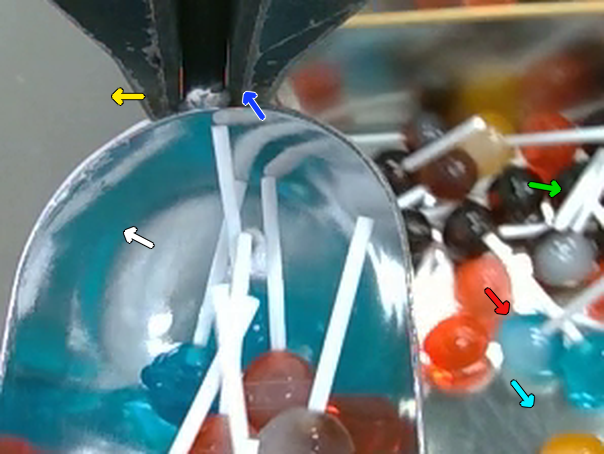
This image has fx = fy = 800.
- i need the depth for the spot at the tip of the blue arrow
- 122 mm
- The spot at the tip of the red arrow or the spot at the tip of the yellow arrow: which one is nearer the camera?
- the spot at the tip of the red arrow
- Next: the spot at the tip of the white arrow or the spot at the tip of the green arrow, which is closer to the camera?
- the spot at the tip of the white arrow
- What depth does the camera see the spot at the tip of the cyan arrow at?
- 188 mm
